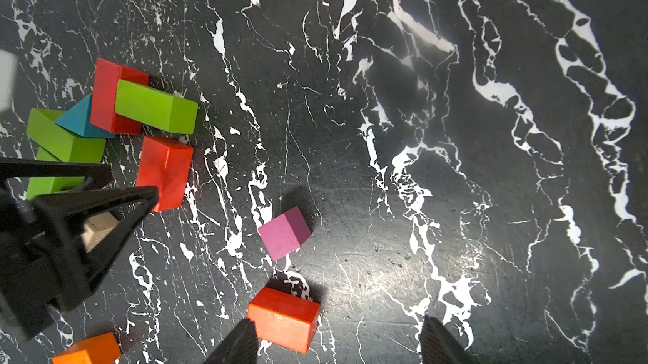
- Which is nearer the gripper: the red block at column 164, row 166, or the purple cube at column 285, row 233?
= purple cube
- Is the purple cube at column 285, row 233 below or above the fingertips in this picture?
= above
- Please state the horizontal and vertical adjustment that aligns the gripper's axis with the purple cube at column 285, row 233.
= left: 5.2 cm, down: 4.1 cm
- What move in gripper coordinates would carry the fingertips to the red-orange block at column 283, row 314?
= left: 5.6 cm, down: 10.6 cm, forward: 9.1 cm
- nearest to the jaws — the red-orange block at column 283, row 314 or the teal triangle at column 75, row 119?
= red-orange block
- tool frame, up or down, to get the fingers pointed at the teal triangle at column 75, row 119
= up
